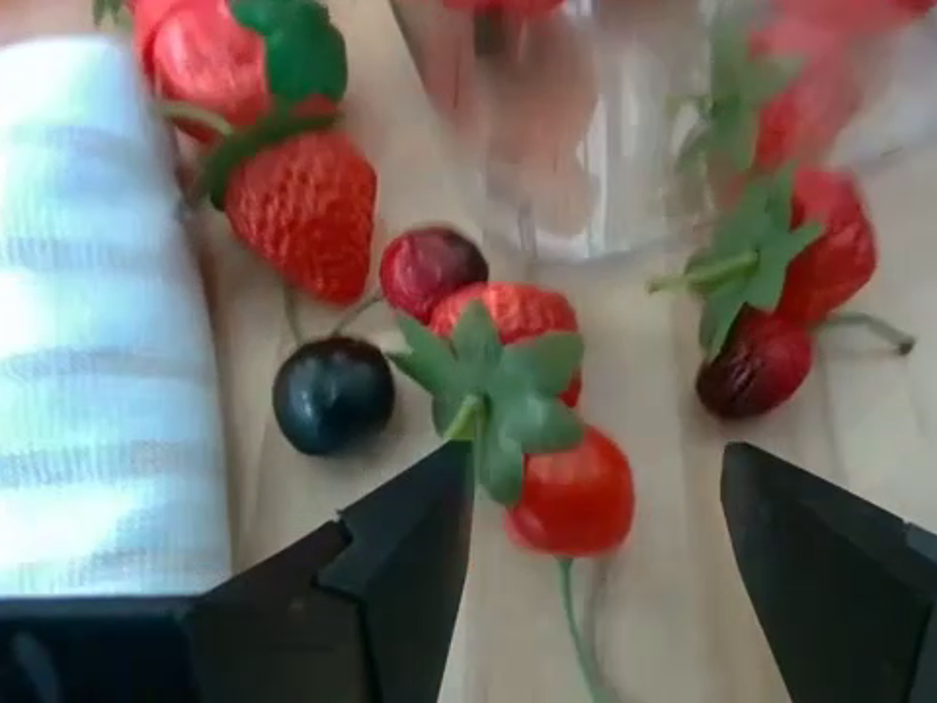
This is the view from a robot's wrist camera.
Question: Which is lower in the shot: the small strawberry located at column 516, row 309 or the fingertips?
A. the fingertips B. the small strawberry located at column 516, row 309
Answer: A

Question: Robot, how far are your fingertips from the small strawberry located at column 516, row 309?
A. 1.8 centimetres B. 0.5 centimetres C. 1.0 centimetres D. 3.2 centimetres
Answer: D

